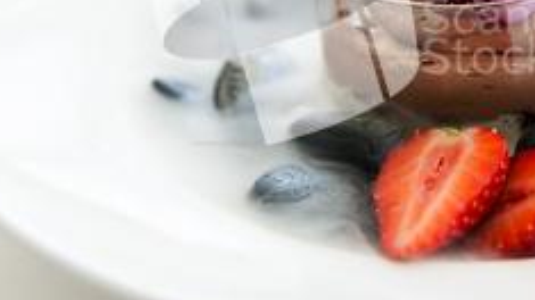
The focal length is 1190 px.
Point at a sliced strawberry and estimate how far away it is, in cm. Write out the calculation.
Pixel: (438, 187)
Edges: (381, 239), (501, 135)
Span in pixels = √((501 − 381)² + (239 − 135)²) = 159 px
Real span ≈ 3.2 cm
Depth = focal length × real span / span in pixels = 1190 × 3.2 / 159 = 23.9 cm
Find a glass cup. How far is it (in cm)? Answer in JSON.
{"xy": [465, 37], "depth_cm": 27.9}
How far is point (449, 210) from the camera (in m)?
0.23
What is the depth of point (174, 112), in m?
0.28
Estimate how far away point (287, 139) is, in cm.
28.0
